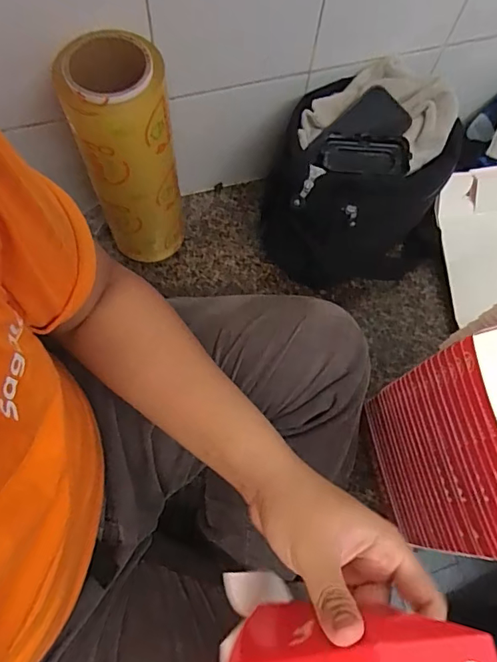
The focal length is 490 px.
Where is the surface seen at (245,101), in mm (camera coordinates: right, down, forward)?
(-4, -327, 697)

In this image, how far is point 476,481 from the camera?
407mm

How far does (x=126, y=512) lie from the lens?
48.3 centimetres

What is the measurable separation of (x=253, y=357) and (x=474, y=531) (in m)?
0.258

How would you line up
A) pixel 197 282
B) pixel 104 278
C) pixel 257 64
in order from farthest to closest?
pixel 197 282 → pixel 257 64 → pixel 104 278

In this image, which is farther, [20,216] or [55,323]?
[55,323]

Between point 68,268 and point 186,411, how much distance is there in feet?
0.458

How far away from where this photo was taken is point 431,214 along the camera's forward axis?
0.780 metres

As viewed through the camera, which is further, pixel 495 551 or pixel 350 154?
pixel 350 154

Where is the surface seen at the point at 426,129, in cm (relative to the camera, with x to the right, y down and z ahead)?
(23.9, -27.0, 65.6)

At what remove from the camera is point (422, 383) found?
0.470 meters

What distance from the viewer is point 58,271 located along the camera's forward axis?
0.341 m

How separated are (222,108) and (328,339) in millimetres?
404

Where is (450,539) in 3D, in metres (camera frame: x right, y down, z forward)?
(0.193, 0.199, 0.467)

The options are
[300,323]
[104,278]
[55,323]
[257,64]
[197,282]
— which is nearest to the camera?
[55,323]

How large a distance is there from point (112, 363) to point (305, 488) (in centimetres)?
19.7

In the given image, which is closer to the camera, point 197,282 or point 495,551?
point 495,551

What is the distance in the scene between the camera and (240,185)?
32.44 inches

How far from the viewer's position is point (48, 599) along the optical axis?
14.19 inches

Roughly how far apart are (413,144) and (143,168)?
0.367m

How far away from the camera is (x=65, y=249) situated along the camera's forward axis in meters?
0.346

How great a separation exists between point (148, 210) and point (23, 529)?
0.429 meters

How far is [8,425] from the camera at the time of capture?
29.2cm
